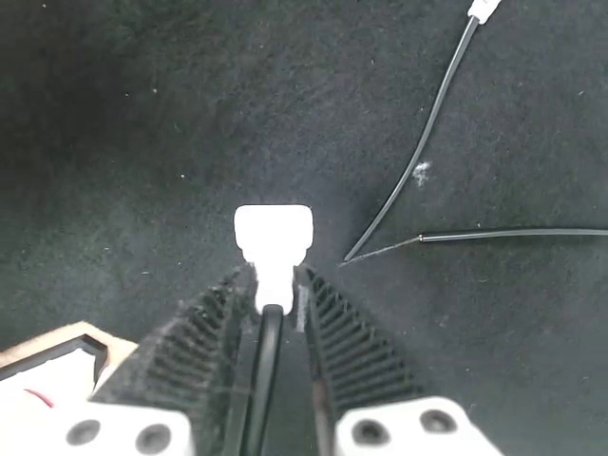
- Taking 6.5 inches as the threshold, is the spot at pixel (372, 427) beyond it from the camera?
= No
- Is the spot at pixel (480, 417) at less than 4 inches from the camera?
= No
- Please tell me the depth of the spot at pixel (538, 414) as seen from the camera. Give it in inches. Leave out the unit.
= 10.3
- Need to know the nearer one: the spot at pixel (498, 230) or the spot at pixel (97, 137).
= spot at pixel (97, 137)
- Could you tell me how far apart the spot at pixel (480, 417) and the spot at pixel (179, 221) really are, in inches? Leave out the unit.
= 8.2
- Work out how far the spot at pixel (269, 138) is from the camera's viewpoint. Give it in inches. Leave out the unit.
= 7.9
